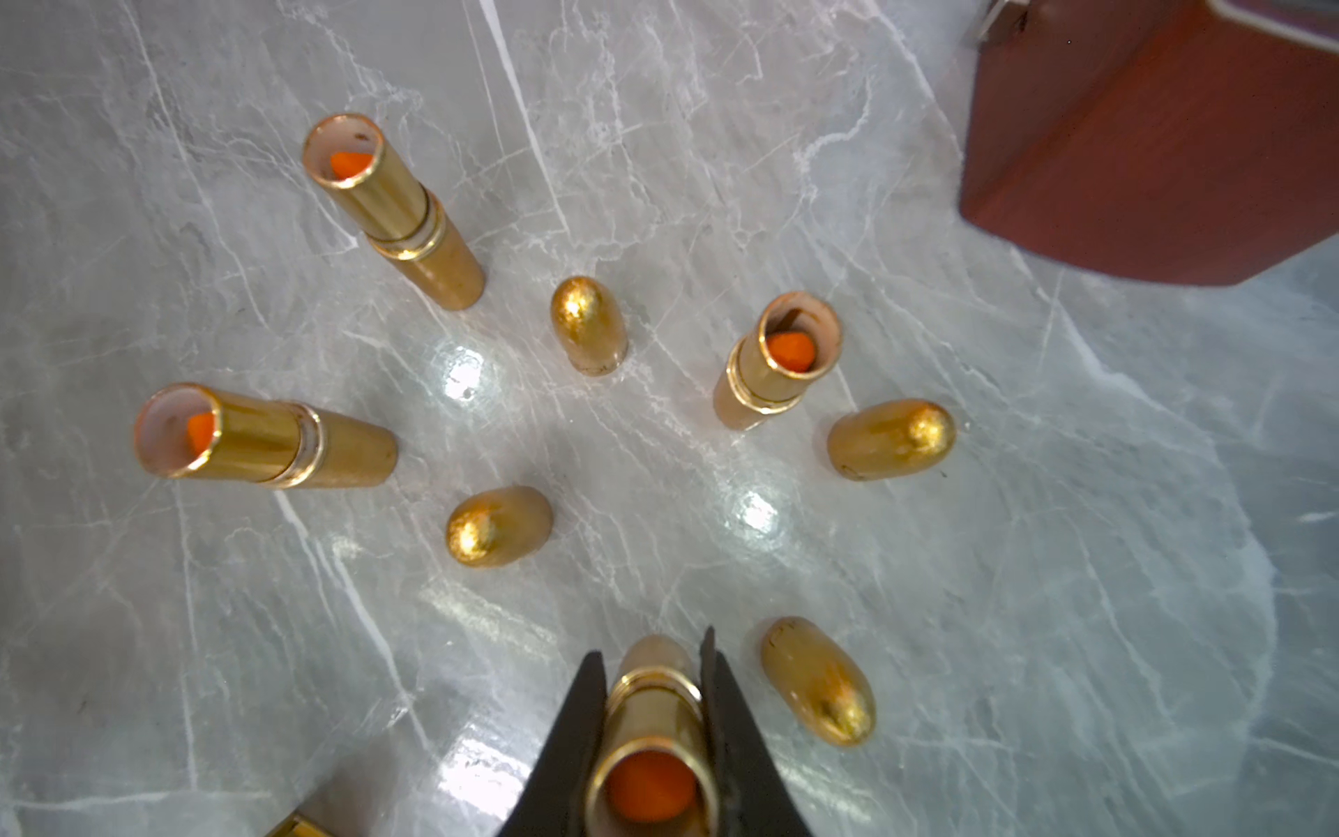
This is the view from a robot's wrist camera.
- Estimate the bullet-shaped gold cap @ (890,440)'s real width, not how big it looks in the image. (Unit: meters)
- 0.017 m or so.
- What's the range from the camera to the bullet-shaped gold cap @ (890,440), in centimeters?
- Close to 11.4 cm.
